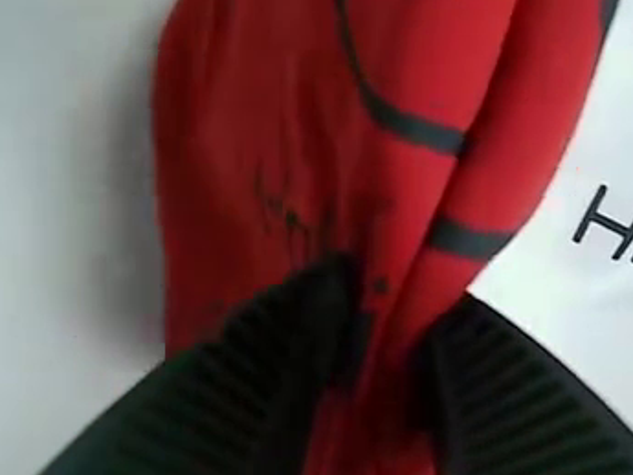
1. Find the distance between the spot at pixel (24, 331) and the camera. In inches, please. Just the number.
10.5
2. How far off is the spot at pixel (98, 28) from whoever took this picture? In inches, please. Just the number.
10.0
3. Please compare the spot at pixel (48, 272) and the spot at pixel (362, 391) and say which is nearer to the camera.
spot at pixel (362, 391)
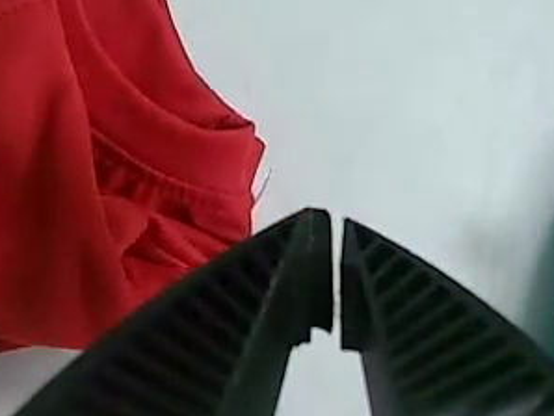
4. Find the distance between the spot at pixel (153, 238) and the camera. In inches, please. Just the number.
7.9
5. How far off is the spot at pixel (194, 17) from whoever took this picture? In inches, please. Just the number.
9.5
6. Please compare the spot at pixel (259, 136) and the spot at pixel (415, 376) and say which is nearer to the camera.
spot at pixel (415, 376)
